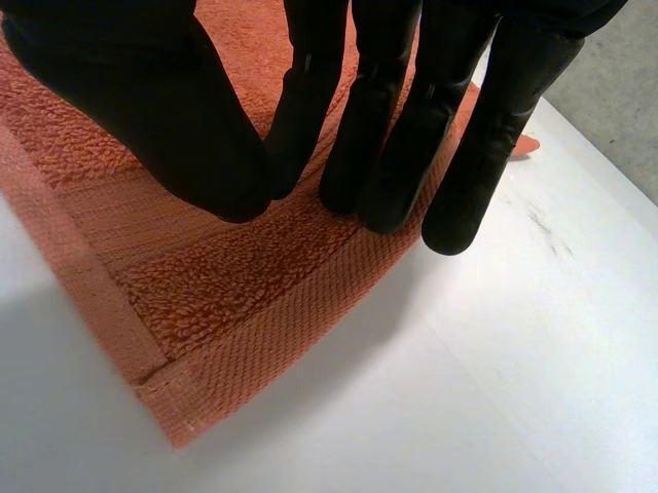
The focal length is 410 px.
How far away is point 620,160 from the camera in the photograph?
0.538 meters

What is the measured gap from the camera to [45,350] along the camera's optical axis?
0.312 ft

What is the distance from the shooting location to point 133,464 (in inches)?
3.49

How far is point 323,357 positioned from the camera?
124mm

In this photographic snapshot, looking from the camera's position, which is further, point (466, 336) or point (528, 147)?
point (528, 147)

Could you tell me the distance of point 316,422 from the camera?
11.1 cm

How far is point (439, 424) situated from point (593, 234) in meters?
0.248

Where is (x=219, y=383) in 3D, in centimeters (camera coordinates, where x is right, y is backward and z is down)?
(-2.8, -10.6, 3.7)

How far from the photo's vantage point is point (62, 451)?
0.085 metres

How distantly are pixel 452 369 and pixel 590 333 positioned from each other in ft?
0.365

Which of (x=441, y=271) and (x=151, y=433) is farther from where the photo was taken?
(x=441, y=271)

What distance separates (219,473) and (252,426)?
1.3 cm

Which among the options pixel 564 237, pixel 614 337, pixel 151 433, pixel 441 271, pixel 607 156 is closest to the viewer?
pixel 151 433

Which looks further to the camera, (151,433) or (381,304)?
(381,304)

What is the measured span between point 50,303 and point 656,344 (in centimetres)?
30.7

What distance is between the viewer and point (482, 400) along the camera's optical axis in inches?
5.69

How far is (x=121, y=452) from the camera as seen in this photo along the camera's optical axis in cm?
8.9

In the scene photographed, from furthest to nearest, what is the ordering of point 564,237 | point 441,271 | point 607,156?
point 607,156, point 564,237, point 441,271

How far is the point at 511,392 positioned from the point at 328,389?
0.080 meters

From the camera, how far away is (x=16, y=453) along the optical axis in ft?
0.268

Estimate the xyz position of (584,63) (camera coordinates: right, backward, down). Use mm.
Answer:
(344, -532, -239)

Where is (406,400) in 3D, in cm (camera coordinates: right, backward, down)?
(2.6, -12.9, 5.0)

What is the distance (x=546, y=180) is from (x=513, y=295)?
17.3 cm
